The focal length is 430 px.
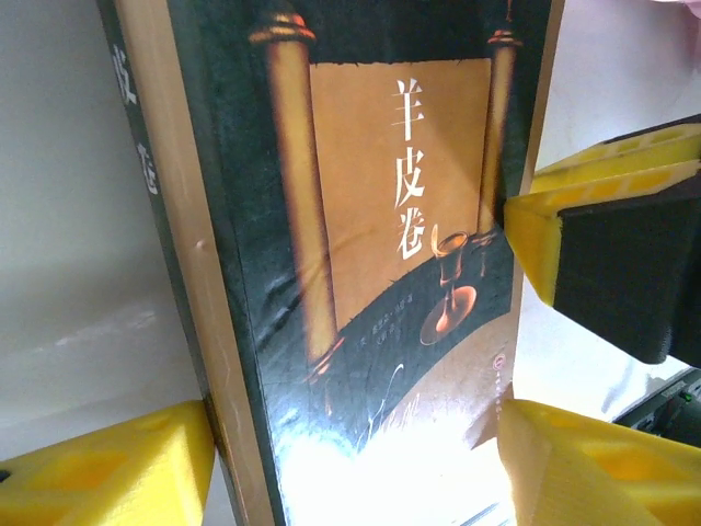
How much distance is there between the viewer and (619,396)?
357mm

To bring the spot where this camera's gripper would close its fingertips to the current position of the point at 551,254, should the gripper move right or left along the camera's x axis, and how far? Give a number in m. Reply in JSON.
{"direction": "right", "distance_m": 0.060}

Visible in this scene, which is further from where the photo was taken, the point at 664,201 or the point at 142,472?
the point at 664,201

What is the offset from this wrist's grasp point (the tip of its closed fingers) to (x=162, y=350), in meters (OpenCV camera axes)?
(-0.056, -0.010, 0.030)

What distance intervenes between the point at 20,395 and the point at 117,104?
0.250 feet

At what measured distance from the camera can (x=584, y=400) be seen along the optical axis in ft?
1.04

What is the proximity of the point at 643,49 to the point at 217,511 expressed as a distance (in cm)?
27.2

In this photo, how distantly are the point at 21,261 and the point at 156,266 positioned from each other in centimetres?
2.9

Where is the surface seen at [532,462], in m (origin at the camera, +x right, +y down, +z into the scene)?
(0.033, 0.037, 0.078)

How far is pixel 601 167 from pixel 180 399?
16.3 centimetres

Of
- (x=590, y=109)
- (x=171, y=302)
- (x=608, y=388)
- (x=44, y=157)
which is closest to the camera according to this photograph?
(x=44, y=157)

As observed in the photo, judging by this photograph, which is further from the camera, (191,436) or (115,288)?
(115,288)

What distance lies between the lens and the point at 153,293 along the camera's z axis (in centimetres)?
11.7

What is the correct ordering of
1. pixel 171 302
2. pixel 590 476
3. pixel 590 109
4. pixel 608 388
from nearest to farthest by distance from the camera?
pixel 590 476 < pixel 171 302 < pixel 590 109 < pixel 608 388

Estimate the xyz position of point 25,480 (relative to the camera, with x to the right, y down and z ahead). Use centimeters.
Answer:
(-4.8, 3.2, 6.2)

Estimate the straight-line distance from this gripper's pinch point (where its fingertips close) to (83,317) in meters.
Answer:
0.07

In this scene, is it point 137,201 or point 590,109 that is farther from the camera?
point 590,109

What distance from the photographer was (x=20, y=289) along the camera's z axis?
0.10m

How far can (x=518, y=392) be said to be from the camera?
0.835ft

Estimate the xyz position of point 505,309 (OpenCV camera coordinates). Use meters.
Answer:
(0.060, 0.018, 0.167)

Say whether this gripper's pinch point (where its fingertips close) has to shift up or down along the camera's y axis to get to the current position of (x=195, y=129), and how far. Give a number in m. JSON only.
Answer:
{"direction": "up", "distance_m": 0.055}

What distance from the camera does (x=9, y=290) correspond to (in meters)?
0.10

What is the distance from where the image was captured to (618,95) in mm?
205

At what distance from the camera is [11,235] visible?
0.10m

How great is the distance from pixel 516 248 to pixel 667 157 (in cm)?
5.6

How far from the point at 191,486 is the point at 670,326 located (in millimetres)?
127

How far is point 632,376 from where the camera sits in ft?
1.17
